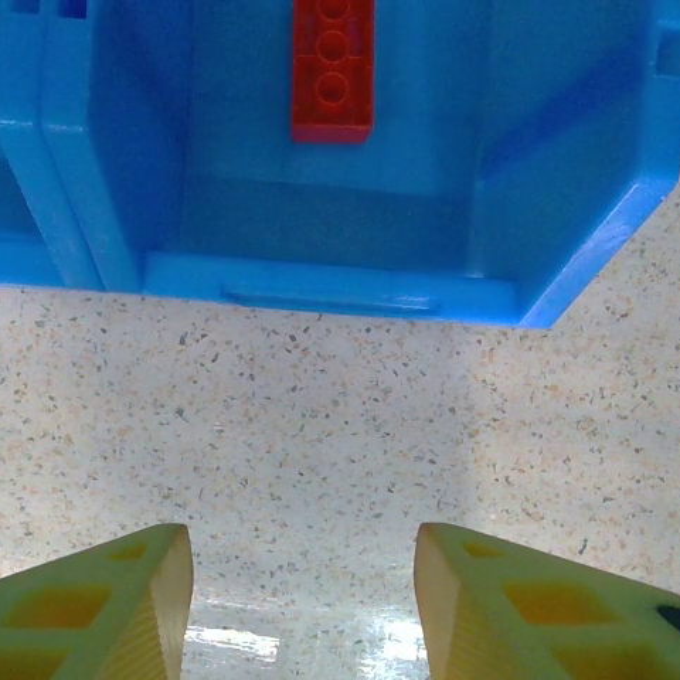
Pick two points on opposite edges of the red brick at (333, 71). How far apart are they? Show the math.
Physical span ≈ 3.1 cm
Edge pixels: (292, 71), (373, 72)
Span in the image = √((373 − 292)² + (72 − 71)²) = 81 px
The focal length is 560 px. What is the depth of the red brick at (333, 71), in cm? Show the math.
Distance from the camera = focal length × physical span ÷ span in the image = 560 × 3.1 ÷ 81 = 21.4 cm
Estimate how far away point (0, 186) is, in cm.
23.3
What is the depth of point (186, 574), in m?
0.090
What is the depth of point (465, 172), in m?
0.237
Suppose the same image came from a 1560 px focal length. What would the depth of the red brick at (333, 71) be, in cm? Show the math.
Distance from the camera = focal length × physical span ÷ span in the image = 1560 × 3.1 ÷ 81 = 59.7 cm
